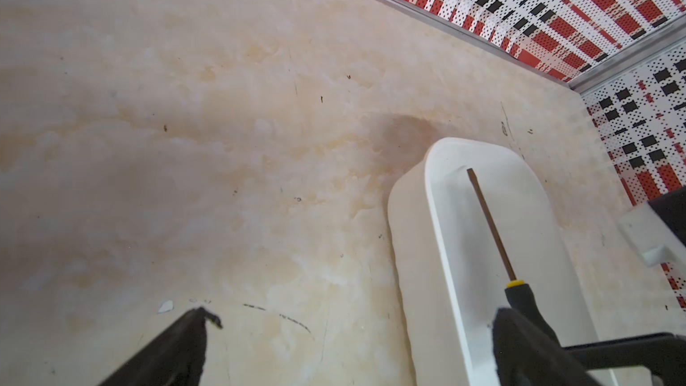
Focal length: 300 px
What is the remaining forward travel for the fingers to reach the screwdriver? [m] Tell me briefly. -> It's 0.10m.
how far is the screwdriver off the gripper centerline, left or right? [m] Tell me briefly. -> It comes to 0.13m to the right.
